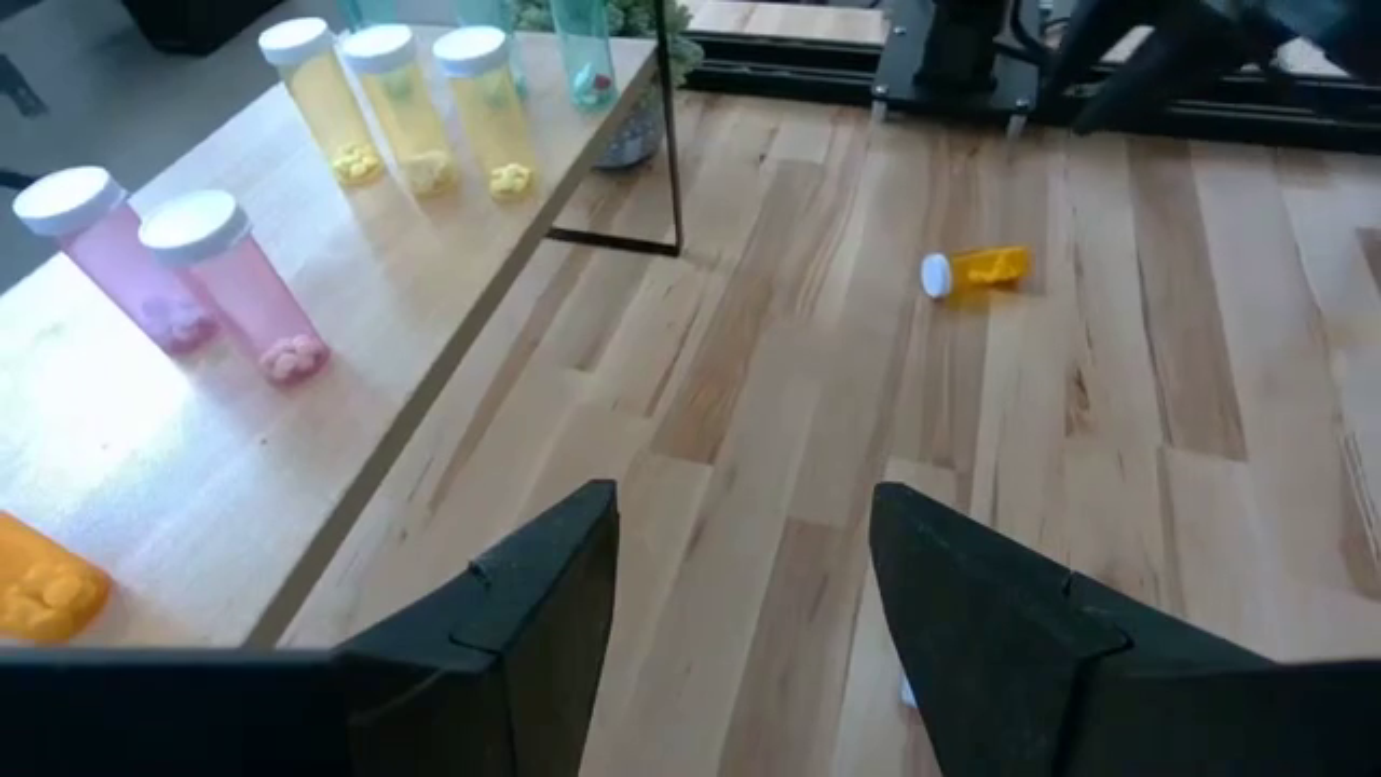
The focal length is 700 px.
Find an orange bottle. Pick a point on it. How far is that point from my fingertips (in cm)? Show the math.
Where the fingertips would meet: pixel (760, 516), depth ≈ 11.0 cm
Orange bottle: pixel (980, 268), depth ≈ 44.8 cm
Forward = object depth − fingertip depth = 44.8 − 11.0 = 33.8 cm
Right of the fingertips ≈ 17.4 cm
Down from the fingertips ≈ -10.0 cm
Straight-line distance = √(forward² + right² + down²) = √(33.8² + 17.4² + (-10.0)²) = 39.3 cm
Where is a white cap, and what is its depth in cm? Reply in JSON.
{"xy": [195, 227], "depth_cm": 19.3}
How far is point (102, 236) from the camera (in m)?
0.21
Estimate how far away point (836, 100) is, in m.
0.59
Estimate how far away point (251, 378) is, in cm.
23.9
